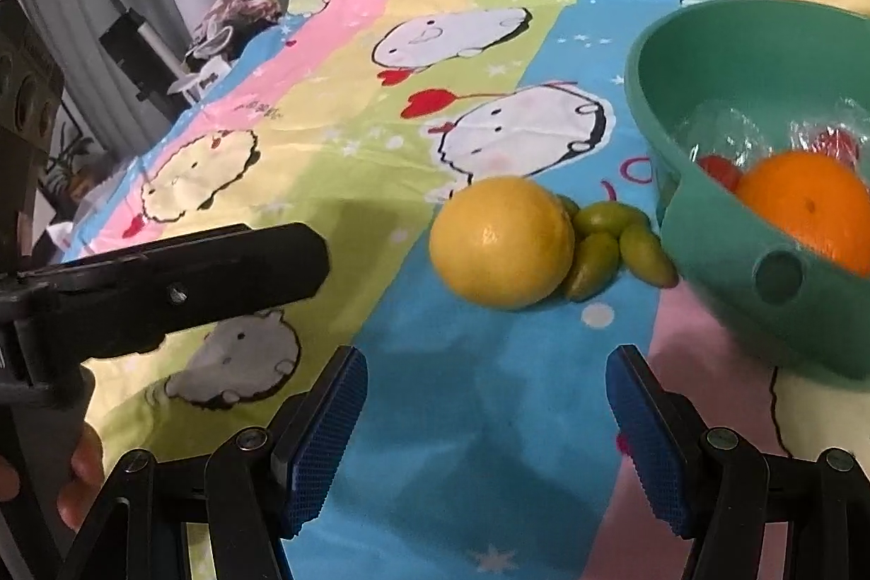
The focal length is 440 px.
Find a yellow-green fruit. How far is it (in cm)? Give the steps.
Location: (595, 267)
Opposite edges: (582, 301), (606, 233)
Apparent size = sqrt((606 - 582)^2 + (301 - 233)^2) = 72 px
Actual size: about 3.0 cm
Distance from the camera = focal length * actual size / apparent size = 440 * 3.0 / 72 = 18.3 cm
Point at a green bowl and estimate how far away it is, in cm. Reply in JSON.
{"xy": [780, 62], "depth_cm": 19.0}
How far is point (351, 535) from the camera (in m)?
0.12
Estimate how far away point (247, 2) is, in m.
0.66
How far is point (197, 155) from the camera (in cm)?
35.8
